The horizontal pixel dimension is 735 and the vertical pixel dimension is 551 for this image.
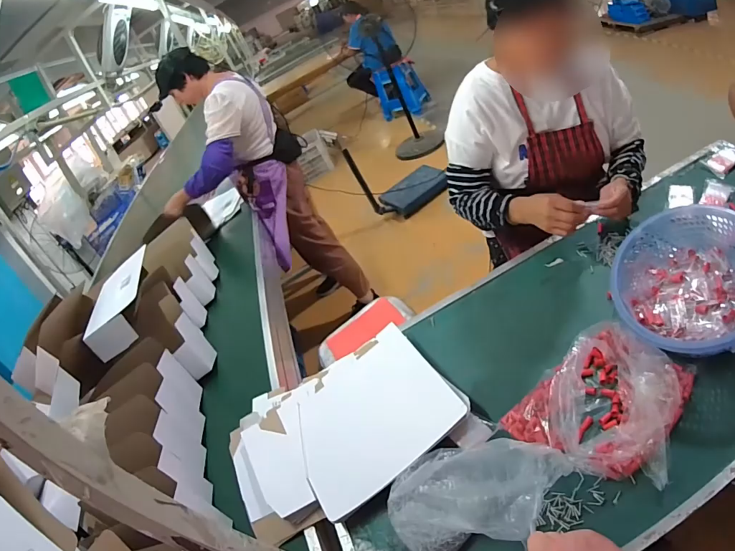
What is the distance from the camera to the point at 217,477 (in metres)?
0.825

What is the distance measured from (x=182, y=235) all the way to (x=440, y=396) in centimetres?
108.3

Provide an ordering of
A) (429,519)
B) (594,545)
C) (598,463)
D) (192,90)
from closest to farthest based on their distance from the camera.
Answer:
(594,545), (598,463), (429,519), (192,90)

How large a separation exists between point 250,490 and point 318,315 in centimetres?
164.9

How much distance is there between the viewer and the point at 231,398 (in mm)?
1043

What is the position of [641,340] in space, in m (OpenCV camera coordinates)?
(0.400, 0.096, 0.555)

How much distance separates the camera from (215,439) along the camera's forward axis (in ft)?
2.973

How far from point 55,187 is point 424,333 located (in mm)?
2259

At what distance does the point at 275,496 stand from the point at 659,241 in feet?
2.667

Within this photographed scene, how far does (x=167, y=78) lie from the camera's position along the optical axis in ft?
4.802

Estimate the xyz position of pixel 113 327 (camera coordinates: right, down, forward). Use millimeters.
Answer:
(-657, 121, 986)

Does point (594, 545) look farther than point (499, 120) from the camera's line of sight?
No

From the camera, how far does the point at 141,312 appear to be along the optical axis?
111.5 cm

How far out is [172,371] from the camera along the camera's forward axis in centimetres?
97.4

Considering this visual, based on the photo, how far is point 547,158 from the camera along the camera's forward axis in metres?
0.890

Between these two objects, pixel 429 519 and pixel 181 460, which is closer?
pixel 429 519

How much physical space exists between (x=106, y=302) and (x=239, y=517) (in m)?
0.669

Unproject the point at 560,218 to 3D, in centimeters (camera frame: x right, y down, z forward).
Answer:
(35.0, -10.9, 75.0)

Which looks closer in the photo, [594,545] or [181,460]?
[594,545]

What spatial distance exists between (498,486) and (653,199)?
0.703 m

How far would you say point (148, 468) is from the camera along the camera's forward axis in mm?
678

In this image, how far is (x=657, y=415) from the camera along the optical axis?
1.563ft

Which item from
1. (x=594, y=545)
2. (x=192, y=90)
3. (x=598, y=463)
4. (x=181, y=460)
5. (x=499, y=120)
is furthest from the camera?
(x=192, y=90)
